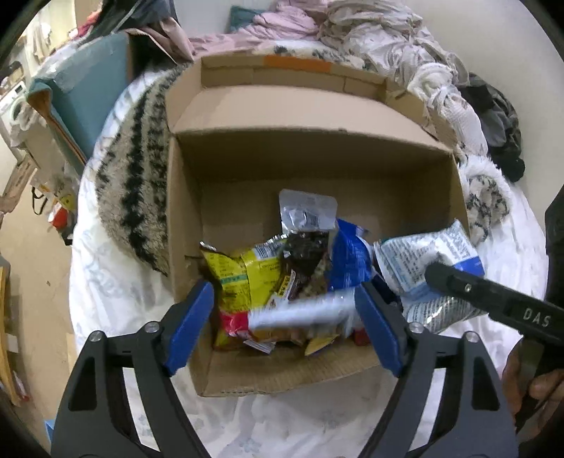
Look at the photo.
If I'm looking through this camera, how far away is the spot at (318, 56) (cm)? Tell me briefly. 28.7 cm.
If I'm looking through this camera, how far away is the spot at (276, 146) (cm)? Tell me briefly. 16.3 cm.
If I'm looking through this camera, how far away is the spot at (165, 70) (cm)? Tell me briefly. 52.0 cm.
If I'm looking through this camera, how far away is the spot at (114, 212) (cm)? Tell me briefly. 17.2 cm.
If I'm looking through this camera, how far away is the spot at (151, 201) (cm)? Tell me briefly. 18.0 cm.
